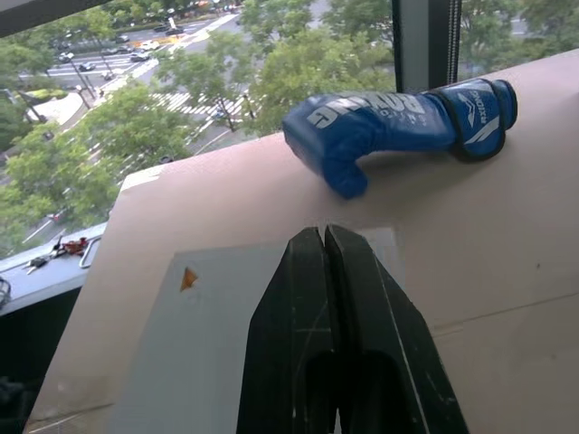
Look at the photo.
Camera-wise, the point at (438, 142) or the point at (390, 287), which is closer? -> The point at (390, 287).
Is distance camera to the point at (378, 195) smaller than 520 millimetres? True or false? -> True.
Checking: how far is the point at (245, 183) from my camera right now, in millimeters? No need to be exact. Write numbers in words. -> Four hundred fifty-five millimetres.
